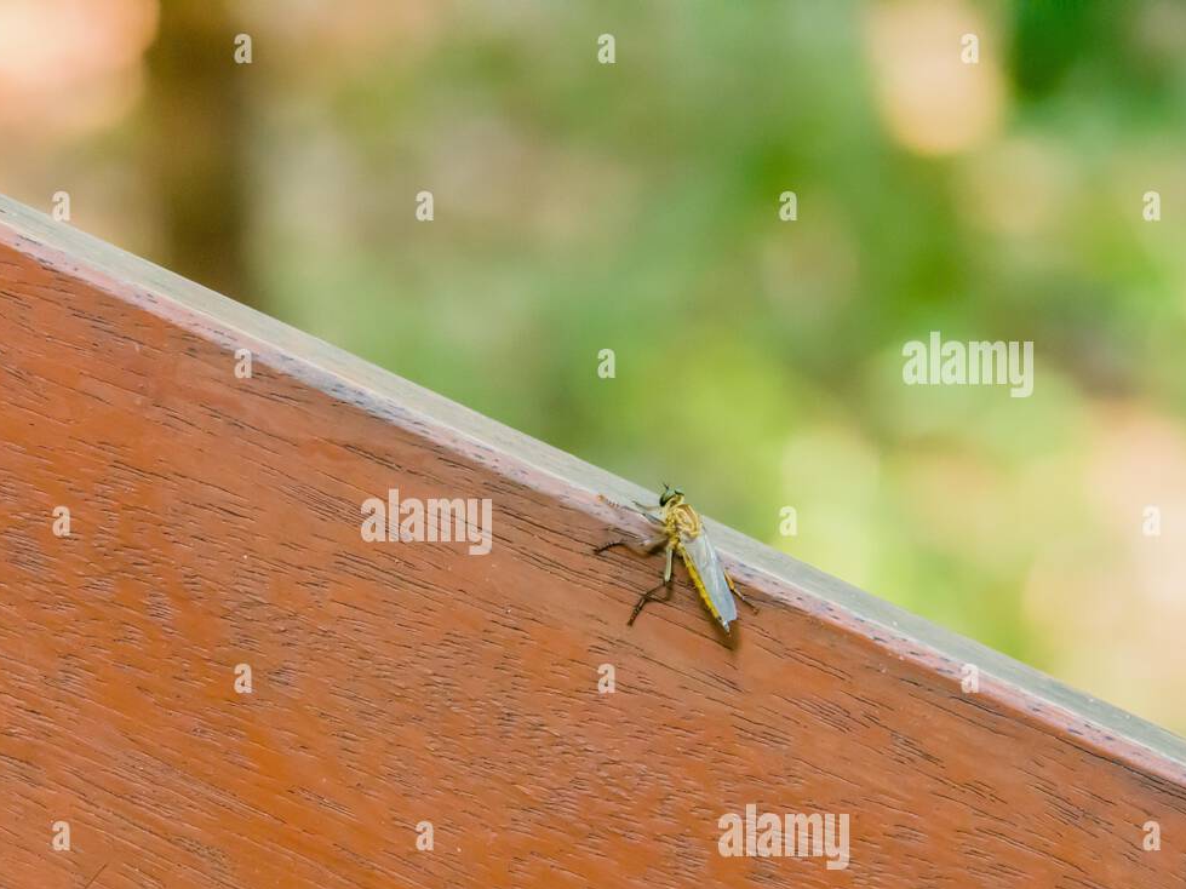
Q1. In the actual world, the yellow and black fly seen at column 688, row 551 is how far from point column 405, row 822? Answer in centimetres. Answer in a sentence.
A1. I'd say 5cm.

Q2. Camera-to-point column 56, row 545 range? Answer in centimetres. Tell me briefly.
A2. About 27cm from the camera.

Q3. Find the distance between the yellow and black fly and the camera. Answer in centimetres. Answer in a sentence.
A3. It's about 27cm away.

Q4. Need depth of point column 832, row 695 from the camera. Answer in centimetres. Tell me briefly.
A4. Approximately 28cm.

Q5. From the camera's point of view, is point column 405, row 822 more than 61cm away? Yes or no?
A5. no

